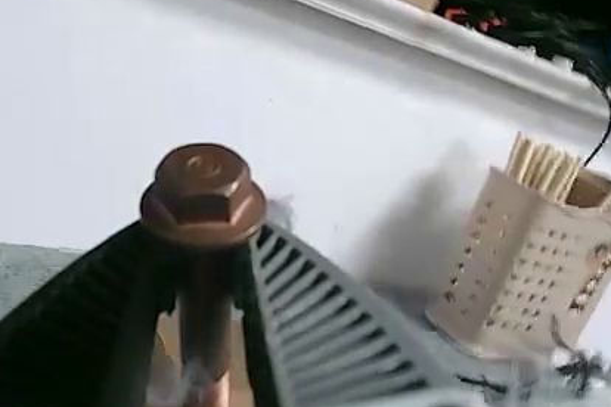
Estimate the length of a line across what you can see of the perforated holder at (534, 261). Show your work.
Actual size ≈ 13.8 cm
Edge pixels: (467, 231), (601, 293)
Apparent size = sqrt((601 - 467)^2 + (293 - 231)^2) = 148 px
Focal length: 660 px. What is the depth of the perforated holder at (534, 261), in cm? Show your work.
Depth = focal length * actual size / apparent size = 660 * 13.8 / 148 = 61.5 cm
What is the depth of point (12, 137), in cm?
46.8
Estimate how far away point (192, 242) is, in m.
0.103
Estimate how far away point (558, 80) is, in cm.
64.1
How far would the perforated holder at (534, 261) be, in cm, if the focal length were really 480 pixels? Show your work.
Depth = focal length * actual size / apparent size = 480 * 13.8 / 148 = 44.8 cm
